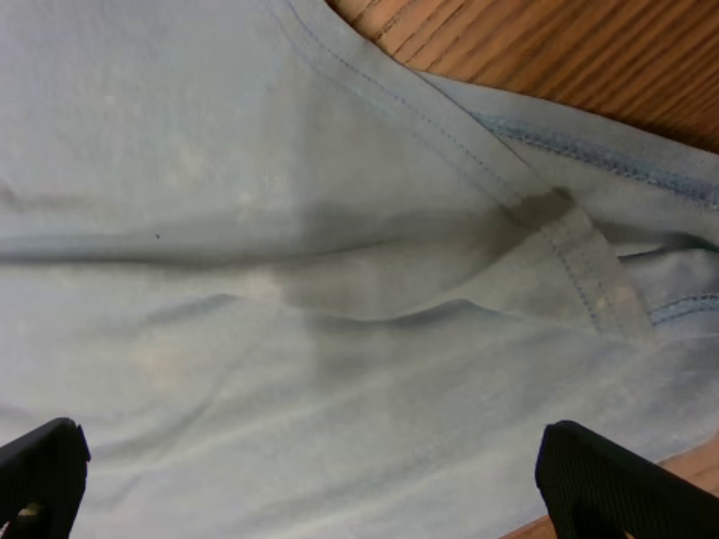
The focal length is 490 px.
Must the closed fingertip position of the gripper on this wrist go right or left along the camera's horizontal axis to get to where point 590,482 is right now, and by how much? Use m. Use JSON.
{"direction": "right", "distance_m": 0.047}

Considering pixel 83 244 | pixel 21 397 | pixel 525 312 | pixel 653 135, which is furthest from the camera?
pixel 21 397

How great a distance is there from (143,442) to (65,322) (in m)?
0.075

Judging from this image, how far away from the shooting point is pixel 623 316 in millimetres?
174

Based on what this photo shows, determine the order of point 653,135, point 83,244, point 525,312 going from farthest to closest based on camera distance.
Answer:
point 83,244 → point 525,312 → point 653,135

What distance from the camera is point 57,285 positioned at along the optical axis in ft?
0.710

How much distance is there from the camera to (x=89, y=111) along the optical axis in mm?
183

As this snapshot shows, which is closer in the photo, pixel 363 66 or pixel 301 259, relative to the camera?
pixel 363 66

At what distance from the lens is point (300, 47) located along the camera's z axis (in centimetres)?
16.3

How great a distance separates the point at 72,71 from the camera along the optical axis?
0.178 meters

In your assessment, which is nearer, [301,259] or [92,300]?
[301,259]

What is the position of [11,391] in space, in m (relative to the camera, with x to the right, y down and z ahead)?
(-0.192, 0.068, 0.249)

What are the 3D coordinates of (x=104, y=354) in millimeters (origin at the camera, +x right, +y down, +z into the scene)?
(-126, 42, 228)

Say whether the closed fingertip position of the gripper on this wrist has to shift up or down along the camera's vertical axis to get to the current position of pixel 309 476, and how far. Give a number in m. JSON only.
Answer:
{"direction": "down", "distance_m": 0.067}

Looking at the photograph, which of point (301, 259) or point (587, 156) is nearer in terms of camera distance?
point (587, 156)

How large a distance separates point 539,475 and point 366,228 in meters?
0.106

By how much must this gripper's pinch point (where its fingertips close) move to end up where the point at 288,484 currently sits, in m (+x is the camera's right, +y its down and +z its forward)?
(-0.026, 0.073, 0.145)

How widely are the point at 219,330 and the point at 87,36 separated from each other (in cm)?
12.8

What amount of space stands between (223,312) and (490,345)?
11.1 cm

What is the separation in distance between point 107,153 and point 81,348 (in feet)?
0.334

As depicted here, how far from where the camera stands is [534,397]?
0.200 meters

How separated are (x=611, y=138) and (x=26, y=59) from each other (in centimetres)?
21.6

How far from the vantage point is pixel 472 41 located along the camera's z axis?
156 millimetres

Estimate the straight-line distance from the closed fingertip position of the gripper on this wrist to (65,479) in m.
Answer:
0.045

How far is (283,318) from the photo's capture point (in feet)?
0.671

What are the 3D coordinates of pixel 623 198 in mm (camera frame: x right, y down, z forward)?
(85, -23, 166)

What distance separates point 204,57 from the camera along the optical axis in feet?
0.555
